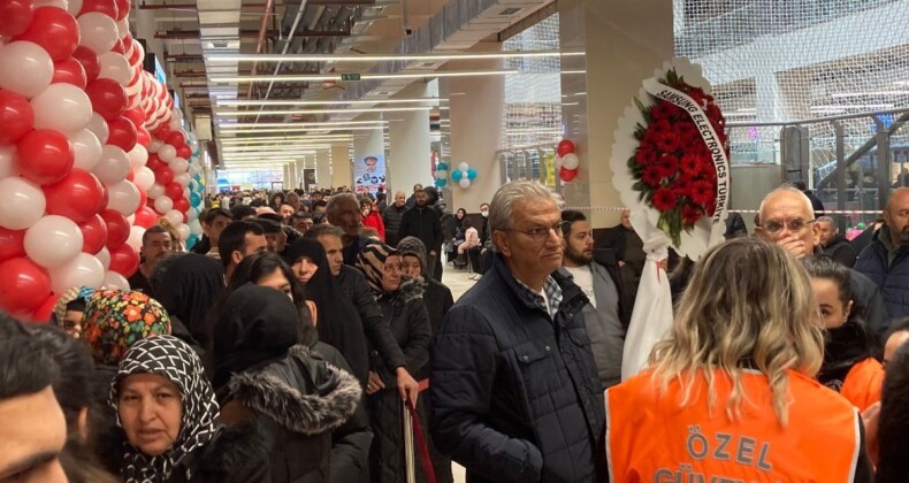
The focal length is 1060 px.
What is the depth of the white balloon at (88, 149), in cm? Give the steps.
Edges: (86, 128), (86, 170)
True size ≈ 19.3 cm
Size in pixels = 170 - 128 = 42 px
Depth = focal length · true size / size in pixels = 1060 · 19.3 / 42 = 487.1 cm
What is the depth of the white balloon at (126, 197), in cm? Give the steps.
Edges: (125, 179), (125, 216)
True size ≈ 20.3 cm
Size in pixels = 216 - 179 = 37 px
Depth = focal length · true size / size in pixels = 1060 · 20.3 / 37 = 581.6 cm
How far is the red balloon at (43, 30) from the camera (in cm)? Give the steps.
Edges: (30, 20), (78, 44)
True size ≈ 22.9 cm
Size in pixels = √((78 - 30)² + (44 - 20)²) = 54 px
Depth = focal length · true size / size in pixels = 1060 · 22.9 / 54 = 449.5 cm
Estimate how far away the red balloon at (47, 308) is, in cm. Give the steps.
Edges: (51, 293), (38, 322)
True size ≈ 12.8 cm
Size in pixels = √((51 - 38)² + (322 - 293)²) = 32 px
Depth = focal length · true size / size in pixels = 1060 · 12.8 / 32 = 424.0 cm
